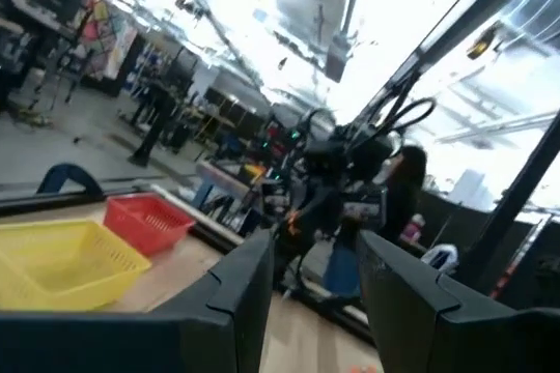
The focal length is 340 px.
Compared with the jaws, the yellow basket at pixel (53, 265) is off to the left.
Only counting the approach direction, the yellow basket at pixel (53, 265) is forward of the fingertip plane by 10.2 inches.
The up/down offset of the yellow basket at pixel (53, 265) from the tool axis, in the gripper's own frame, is 6.9 inches down.
